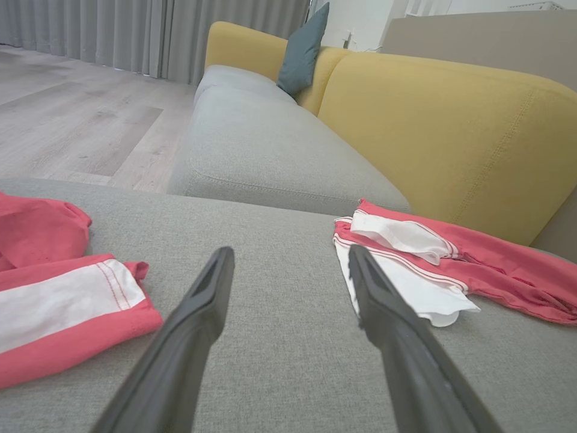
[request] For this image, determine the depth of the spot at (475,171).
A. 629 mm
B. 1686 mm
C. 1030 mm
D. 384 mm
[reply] A
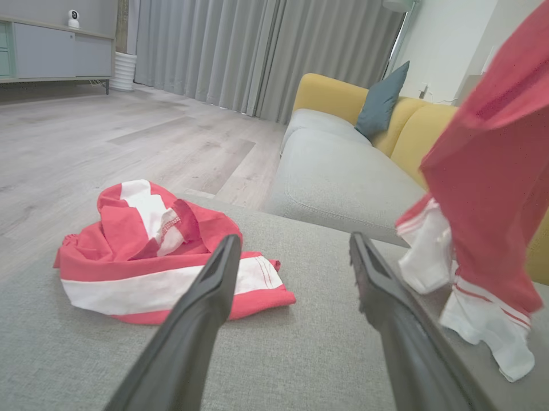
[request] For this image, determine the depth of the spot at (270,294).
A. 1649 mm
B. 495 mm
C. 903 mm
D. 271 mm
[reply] D
